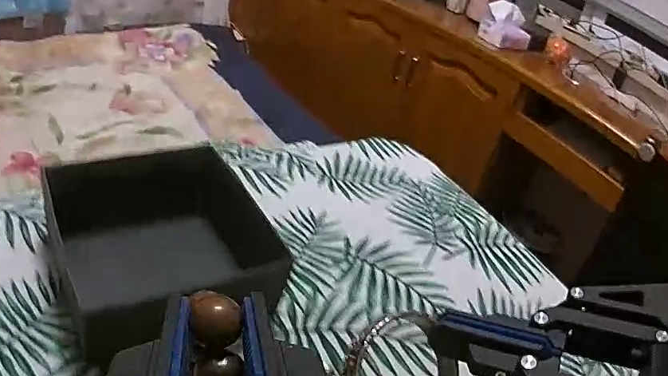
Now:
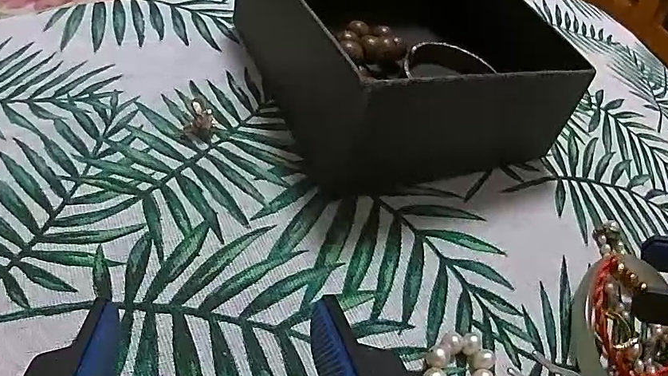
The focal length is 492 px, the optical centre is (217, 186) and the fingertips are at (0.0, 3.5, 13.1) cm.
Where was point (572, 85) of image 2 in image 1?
[269, 277]
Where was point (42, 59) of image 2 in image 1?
out of view
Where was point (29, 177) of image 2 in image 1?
out of view
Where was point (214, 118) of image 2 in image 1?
[24, 310]
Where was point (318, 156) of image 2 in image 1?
[80, 341]
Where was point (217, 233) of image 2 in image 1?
out of view
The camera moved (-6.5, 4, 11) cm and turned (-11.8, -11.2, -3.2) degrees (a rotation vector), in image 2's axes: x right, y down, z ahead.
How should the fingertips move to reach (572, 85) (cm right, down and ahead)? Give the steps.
Match in image 1: (269, 277)
Lens distortion: too large to triangulate
Estimated depth ≈ 16.4 cm
Right of the camera ≈ 15.0 cm
Down from the camera ≈ -4.3 cm
From the fingertips = (right, down, depth) - fingertips = (15.0, -4.3, 16.4) - (0.0, 3.5, 13.1) = (15.0, -7.8, 3.3) cm
Would closing now pinch that exact spot? no
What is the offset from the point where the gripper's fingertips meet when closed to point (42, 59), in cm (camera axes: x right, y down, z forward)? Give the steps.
Match in image 1: out of view, so can't triangulate
Estimated depth ≈ 23.3 cm
Right of the camera ≈ -8.9 cm
Down from the camera ≈ -6.4 cm
From the fingertips = (right, down, depth) - fingertips = (-8.9, -6.4, 23.3) - (0.0, 3.5, 13.1) = (-8.9, -9.9, 10.2) cm
Would closing now pinch that exact spot? no
